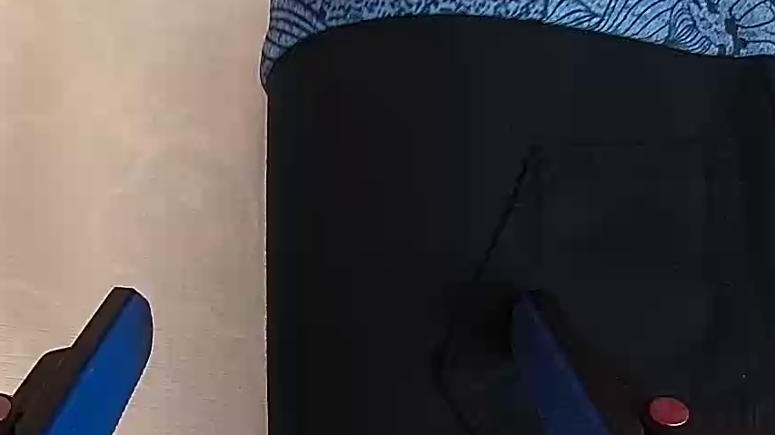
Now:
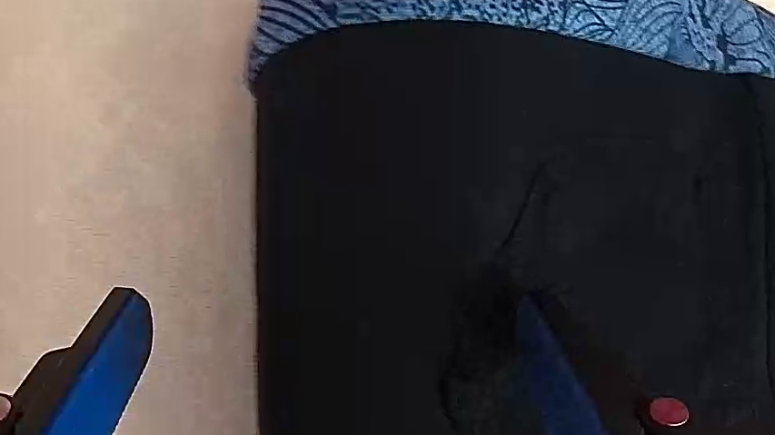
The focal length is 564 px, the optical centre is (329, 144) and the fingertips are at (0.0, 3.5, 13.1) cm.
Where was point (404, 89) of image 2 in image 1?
[394, 85]
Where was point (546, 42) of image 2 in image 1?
[529, 31]
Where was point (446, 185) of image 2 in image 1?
[438, 172]
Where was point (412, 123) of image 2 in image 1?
[402, 116]
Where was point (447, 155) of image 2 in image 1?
[438, 144]
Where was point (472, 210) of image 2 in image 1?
[465, 203]
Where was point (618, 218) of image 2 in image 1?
[618, 201]
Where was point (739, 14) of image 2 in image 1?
out of view
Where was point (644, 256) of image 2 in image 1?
[649, 239]
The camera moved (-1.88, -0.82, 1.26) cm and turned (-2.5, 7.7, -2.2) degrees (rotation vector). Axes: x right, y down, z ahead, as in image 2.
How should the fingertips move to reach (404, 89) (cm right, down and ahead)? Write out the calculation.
In image 1: (394, 85)
Lens distortion: small
Without the rotation = (394, 85) rotated by (2.5, -7.7, 2.2) degrees = (321, 62)
Shift in x = 321 − 404 = -83 px
Pixels from centre = 321 − 329 = -8 px
Depth = (focal length × move right − pixels from centre × move ahead) / shift = (564 × (-1.88) − (-8) × 1.26) / (-83) = (-1060.32 − (-10.08)) / (-83) = -1050.24 / (-83) = 12.7 cm
Right of the camera = (x − centre x) × depth / focal length = (404 − 329) × 12.7 / 564 = 1.7 cm
Down from the camera = (y − centre y) × depth / focal length = (89 − 144) × 12.7 / 564 = -1.2 cm
From the fingertips = (right, down, depth) − fingertips = (1.7, -1.2, 12.7) − (0.0, 3.5, 13.1) = (1.7, -4.7, -0.4) cm
Between the fingers? no
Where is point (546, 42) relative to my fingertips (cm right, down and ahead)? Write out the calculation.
In image 1: (529, 31)
Lens distortion: significant, but it mostly cancels in the depth
Without the rotation = (529, 31) rotated by (2.5, -7.7, 2.2) degrees = (453, 16)
Shift in x = 453 − 546 = -93 px
Pixels from centre = 453 − 329 = 124 px
Depth = (focal length × move right − pixels from centre × move ahead) / shift = (564 × (-1.88) − 124 × 1.26) / (-93) = (-1060.32 − 156.24) / (-93) = -1216.56 / (-93) = 13.1 cm
Right of the camera ≈ 5.4 cm
Down from the camera ≈ -2.5 cm
From the fingertips = (right, down, depth) − fingertips = (5.4, -2.5, 13.1) − (0.0, 3.5, 13.1) = (5.4, -6.0, 0.0) cm
Between the fingers? no
